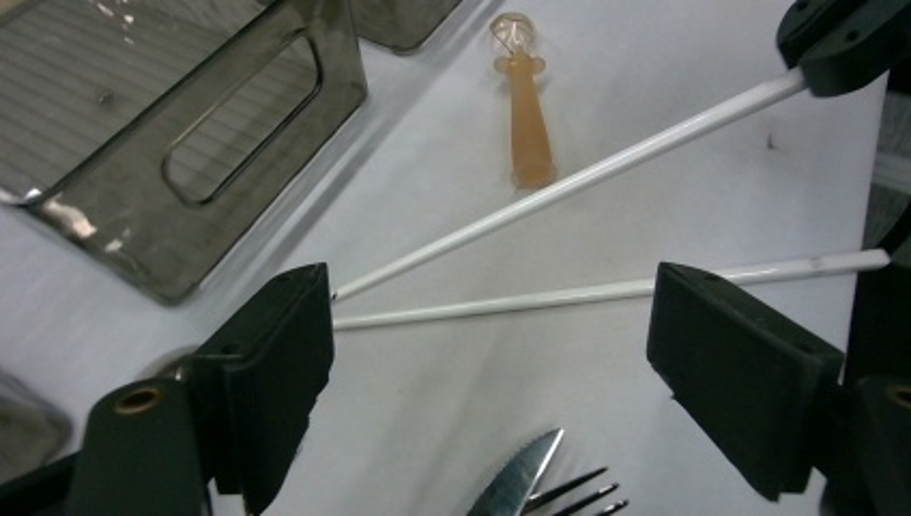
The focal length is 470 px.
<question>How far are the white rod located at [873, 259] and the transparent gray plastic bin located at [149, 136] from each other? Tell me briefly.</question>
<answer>Roughly 0.281 m in a straight line.</answer>
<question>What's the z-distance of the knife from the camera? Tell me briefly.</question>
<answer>The camera is 0.155 m from the knife.</answer>
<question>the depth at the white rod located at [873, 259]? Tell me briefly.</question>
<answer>It's about 0.195 m away.</answer>
